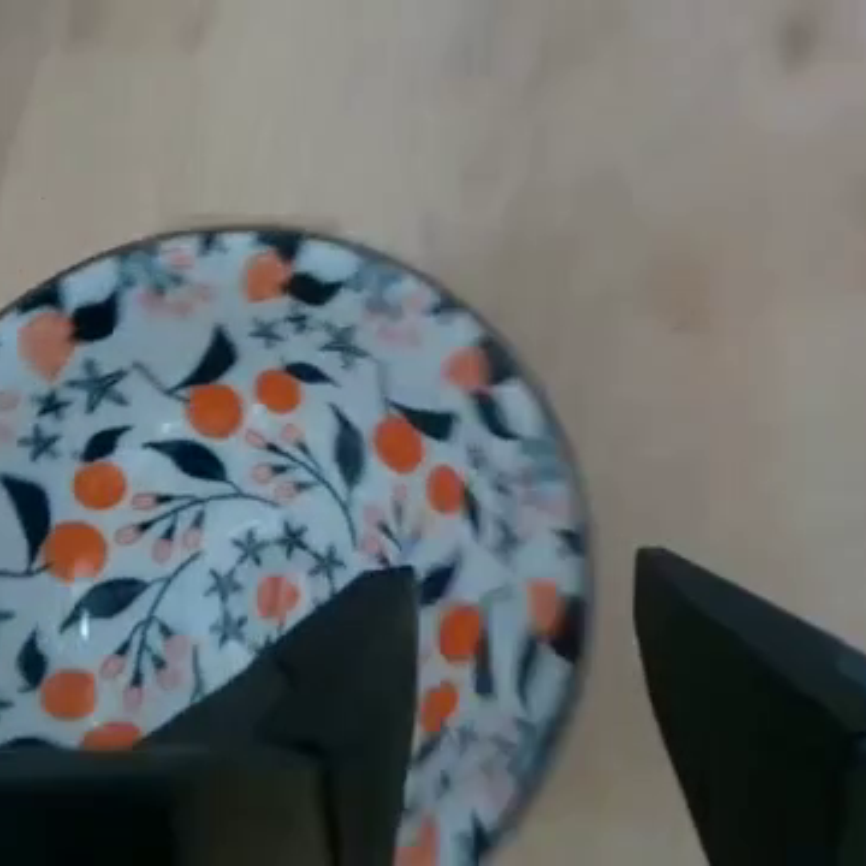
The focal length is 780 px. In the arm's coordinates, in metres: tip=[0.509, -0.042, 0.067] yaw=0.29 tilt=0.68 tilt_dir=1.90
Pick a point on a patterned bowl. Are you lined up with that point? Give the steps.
Patterned bowl: at (234, 424)
Where the gripper would land, going straight down: (504, 623)
Gap right in the picture ≈ -0.056 m
Gap up in the picture ≈ 0.039 m
Picture right, in the arm's axes = (cos(yaw), sin(yaw)) = (cos(0.29), sin(0.29)) = (0.958, 0.286)
Picture up, in the arm's axes = (-sin(yaw), cos(yaw)) = (-0.286, 0.958)
Move = gap right × picture right + gap up × picture up = -0.056 × (0.958, 0.286) + 0.039 × (-0.286, 0.958) = (-0.065, 0.021) m
New position = tip + move = (0.509, -0.042) + (-0.065, 0.021) = (0.444, -0.021) m
Distance to move = √((-0.065)² + 0.021²) = 0.068 m
Lined up (within 0.02 m)? 0.068 ≥ 0.02, so no
